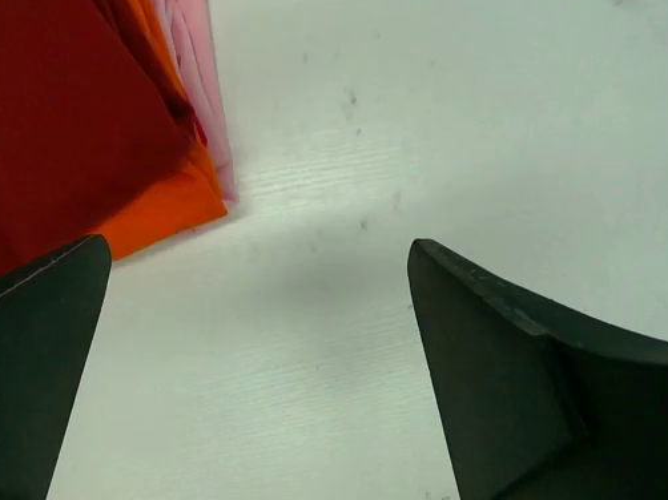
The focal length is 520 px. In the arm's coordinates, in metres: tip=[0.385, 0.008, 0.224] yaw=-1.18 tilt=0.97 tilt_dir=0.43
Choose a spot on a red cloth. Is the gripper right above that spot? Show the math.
Red cloth: pixel (13, 124)
Where the gripper would land: (287, 241)
Gap right in the image: about -0.134 m
Gap up in the image: about 0.058 m
Image right, in the arm's axes = (cos(yaw), sin(yaw)) = (cos(-1.18), sin(-1.18)) = (0.381, -0.925)
Image up, in the arm's axes = (-sin(yaw), cos(yaw)) = (0.925, 0.381)
Move = gap right * image right + gap up * image up = -0.134 * (0.381, -0.925) + 0.058 * (0.925, 0.381) = (0.003, 0.146) m
Goal = tip + move = (0.385, 0.008) + (0.003, 0.146) = (0.388, 0.154) m
Distance to move = sqrt(0.003^2 + 0.146^2) = 0.146 m
Lined up (within 0.02 m)? 0.146 >= 0.02, so no
